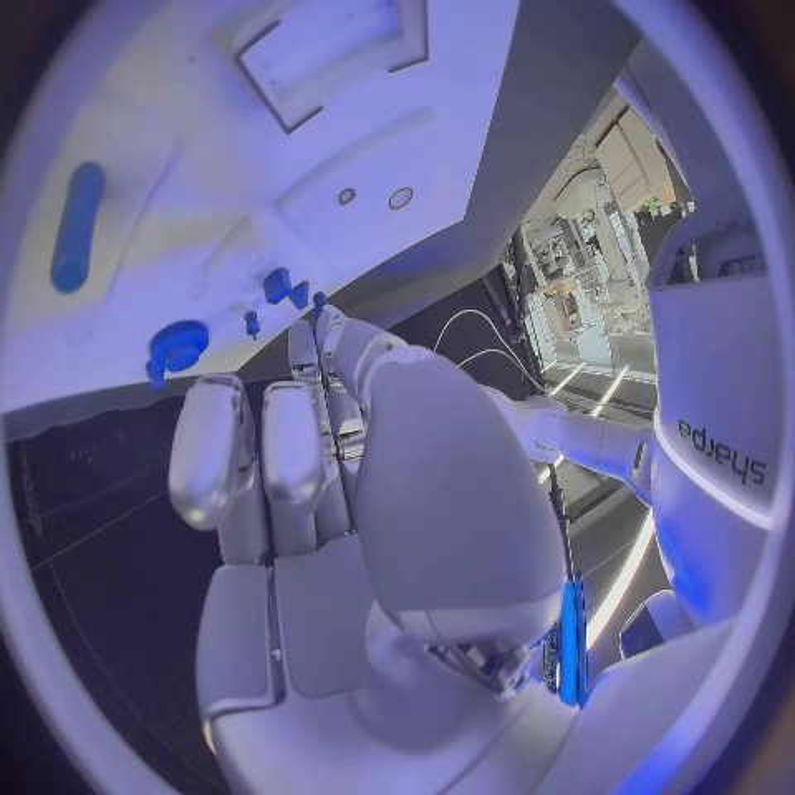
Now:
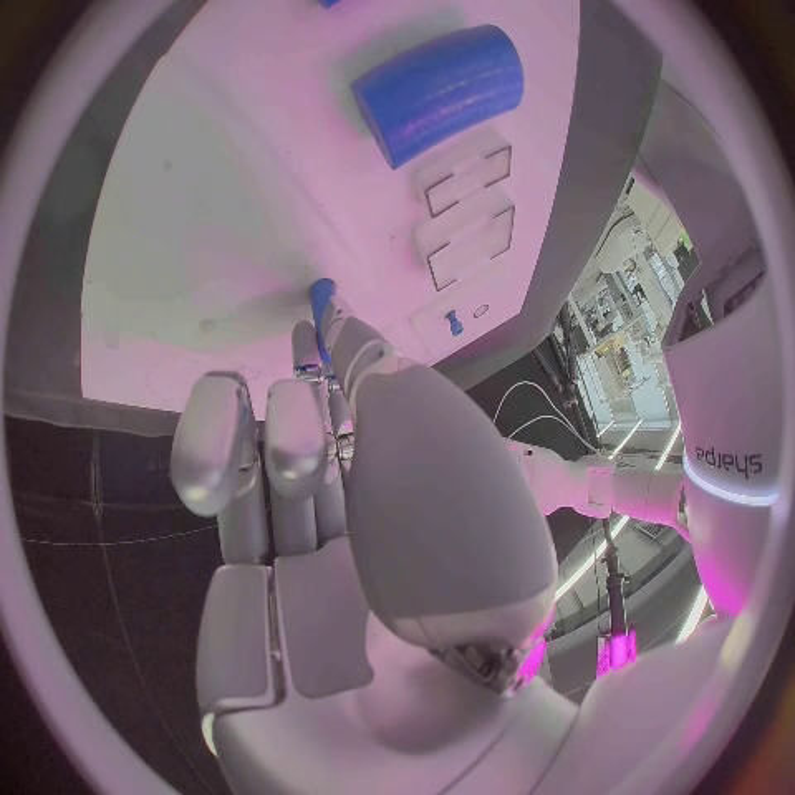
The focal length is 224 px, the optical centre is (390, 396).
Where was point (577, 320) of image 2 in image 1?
[529, 260]
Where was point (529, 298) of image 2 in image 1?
[478, 202]
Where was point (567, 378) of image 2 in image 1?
[517, 313]
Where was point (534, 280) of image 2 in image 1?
[486, 174]
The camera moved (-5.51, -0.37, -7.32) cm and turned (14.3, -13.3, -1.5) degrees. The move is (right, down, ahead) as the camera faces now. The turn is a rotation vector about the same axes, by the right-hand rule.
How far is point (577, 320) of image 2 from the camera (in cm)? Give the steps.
Same point in image 1: (529, 260)
Lens distortion: too large to triangulate
Estimated depth ≈ 235.6 cm
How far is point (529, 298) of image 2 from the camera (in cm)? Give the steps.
Same point in image 1: (478, 202)
Lens distortion: too large to triangulate
Estimated depth ≈ 29.7 cm
